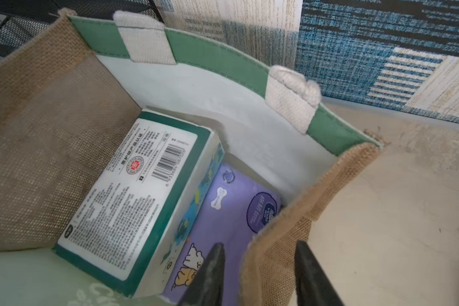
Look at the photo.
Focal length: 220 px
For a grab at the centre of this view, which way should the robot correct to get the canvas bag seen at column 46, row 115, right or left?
left
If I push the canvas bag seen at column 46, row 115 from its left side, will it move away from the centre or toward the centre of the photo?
toward the centre
